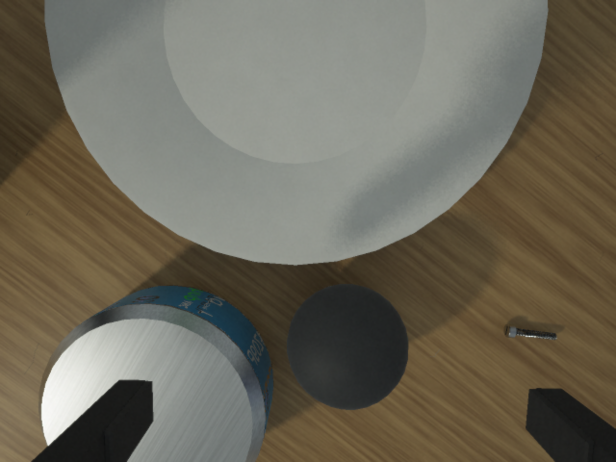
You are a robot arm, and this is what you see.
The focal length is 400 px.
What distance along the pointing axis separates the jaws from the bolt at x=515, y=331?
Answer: approx. 5.7 cm
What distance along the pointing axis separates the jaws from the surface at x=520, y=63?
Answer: approx. 4.7 cm
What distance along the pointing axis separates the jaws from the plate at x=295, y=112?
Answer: approx. 6.1 cm
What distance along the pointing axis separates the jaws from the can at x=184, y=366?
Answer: approx. 3.1 cm
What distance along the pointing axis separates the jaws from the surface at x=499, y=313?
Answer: approx. 6.3 cm
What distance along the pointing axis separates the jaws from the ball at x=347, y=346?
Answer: approx. 2.1 cm
